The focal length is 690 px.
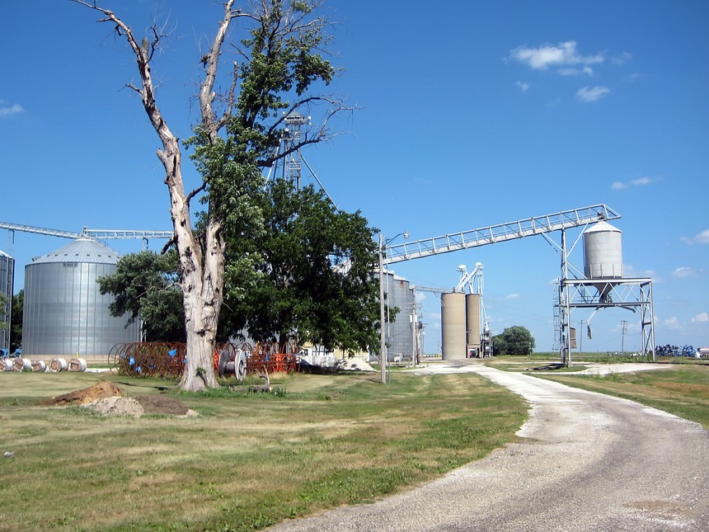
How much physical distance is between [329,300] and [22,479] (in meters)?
35.7

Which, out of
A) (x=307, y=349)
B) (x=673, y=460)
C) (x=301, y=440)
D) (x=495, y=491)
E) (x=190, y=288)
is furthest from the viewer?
(x=307, y=349)

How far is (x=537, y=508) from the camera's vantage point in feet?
29.6

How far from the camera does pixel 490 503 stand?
365 inches

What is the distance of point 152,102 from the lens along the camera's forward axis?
97.1 feet

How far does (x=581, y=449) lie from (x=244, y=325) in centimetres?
3642

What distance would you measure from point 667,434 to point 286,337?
3419 cm

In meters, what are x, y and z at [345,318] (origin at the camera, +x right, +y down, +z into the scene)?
(-0.58, 3.53, 46.07)

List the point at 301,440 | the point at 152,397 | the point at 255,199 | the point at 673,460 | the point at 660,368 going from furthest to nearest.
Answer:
1. the point at 660,368
2. the point at 255,199
3. the point at 152,397
4. the point at 301,440
5. the point at 673,460

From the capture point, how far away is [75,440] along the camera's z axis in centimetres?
1452

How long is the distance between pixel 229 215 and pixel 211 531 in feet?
73.2

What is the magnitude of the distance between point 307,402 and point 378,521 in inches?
742

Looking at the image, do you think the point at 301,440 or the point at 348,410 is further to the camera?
the point at 348,410

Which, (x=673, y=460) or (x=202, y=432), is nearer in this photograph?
(x=673, y=460)

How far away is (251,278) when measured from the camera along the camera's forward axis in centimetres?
3142

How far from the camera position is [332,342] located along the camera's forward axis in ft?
148

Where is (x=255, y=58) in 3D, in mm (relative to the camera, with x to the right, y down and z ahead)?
(-4622, -9660, 31957)

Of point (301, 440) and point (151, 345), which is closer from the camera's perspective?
point (301, 440)

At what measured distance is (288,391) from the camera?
33125mm

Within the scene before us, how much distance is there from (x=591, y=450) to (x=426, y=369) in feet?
191

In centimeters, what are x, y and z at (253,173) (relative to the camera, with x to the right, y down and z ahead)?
(-442, -404, 3008)

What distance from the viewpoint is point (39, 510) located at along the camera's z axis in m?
8.71

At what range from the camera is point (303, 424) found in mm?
18746
